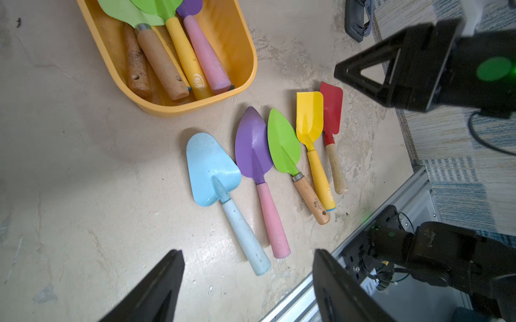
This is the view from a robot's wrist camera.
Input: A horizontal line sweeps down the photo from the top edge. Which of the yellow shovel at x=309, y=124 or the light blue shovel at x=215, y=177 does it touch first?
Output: the yellow shovel
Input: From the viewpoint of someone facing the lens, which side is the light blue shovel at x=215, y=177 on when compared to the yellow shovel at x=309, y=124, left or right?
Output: right
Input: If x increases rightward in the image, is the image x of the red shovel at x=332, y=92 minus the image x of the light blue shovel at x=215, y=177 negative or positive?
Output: positive
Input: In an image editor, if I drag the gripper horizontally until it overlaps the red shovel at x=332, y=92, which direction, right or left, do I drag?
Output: right
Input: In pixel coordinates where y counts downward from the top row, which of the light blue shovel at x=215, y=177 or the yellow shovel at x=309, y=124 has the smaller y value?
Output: the yellow shovel
